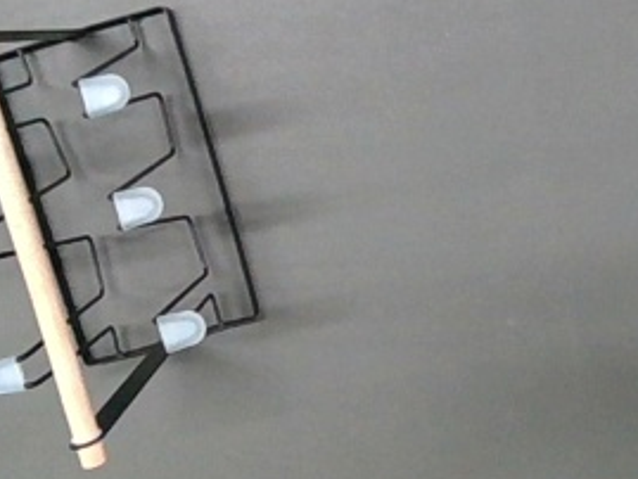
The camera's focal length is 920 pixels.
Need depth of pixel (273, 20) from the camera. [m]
Around 0.623 m
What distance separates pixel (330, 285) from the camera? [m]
Around 0.656 m
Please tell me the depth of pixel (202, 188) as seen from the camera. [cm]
Around 65.1 cm
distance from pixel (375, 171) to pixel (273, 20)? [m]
Around 0.124 m
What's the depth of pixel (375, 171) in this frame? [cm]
Around 63.6 cm
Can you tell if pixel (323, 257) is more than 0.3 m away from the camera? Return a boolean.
True
